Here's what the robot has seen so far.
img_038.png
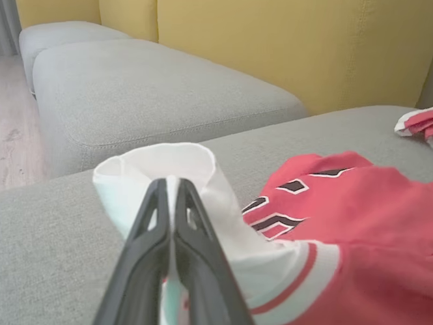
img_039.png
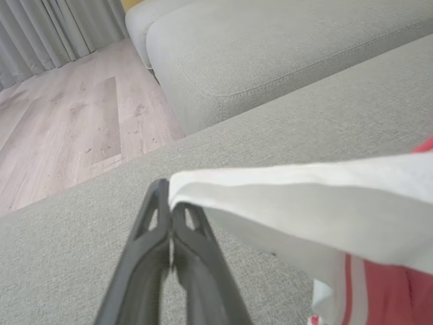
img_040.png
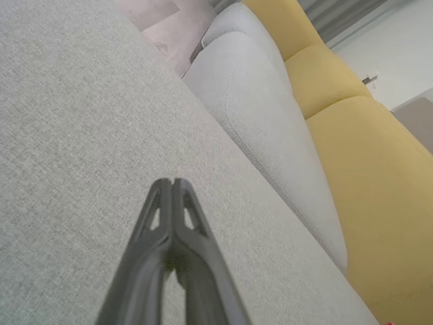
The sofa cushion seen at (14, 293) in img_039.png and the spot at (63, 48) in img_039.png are 3.519 m apart.
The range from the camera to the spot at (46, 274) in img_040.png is 0.137 m.
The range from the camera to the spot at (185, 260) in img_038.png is 0.077 m.
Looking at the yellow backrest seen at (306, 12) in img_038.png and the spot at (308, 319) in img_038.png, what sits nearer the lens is the spot at (308, 319) in img_038.png.
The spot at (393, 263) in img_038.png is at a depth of 0.155 m.
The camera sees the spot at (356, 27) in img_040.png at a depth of 3.249 m.
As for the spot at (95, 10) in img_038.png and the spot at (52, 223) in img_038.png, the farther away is the spot at (95, 10) in img_038.png.
